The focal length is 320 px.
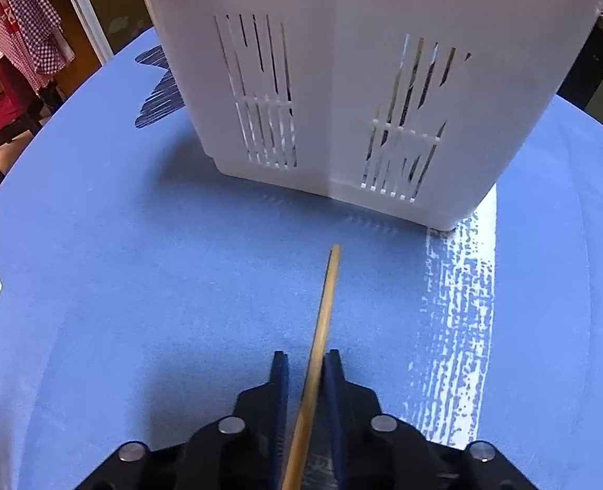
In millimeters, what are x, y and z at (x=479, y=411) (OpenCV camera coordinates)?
(78, 69, 111)

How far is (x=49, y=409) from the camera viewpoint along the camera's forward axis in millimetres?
114

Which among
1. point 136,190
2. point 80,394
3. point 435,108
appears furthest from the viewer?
point 136,190

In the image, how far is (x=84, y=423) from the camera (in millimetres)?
112

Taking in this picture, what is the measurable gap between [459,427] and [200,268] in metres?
0.137

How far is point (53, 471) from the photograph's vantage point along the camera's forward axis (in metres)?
0.098

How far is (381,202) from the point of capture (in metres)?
0.145

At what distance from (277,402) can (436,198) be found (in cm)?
10.2

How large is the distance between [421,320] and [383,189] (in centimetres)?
5.9

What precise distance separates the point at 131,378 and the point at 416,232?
15.2 cm

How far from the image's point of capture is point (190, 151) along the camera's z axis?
183 millimetres

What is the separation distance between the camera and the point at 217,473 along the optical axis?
0.055 metres

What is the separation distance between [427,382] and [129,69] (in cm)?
34.9

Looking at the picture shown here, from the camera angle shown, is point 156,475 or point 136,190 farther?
point 136,190

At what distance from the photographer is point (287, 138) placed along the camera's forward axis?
0.421ft

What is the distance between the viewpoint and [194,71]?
106mm

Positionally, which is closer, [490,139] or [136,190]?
[490,139]

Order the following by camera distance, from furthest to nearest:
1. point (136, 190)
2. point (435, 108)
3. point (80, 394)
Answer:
point (136, 190) → point (80, 394) → point (435, 108)

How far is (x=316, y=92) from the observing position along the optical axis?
0.102 m

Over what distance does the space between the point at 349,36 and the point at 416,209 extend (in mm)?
85

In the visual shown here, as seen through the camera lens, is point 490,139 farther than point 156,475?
Yes

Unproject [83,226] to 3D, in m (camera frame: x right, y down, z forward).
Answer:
(-0.132, -0.015, 0.164)

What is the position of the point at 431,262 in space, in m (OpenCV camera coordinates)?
(0.061, 0.007, 0.144)
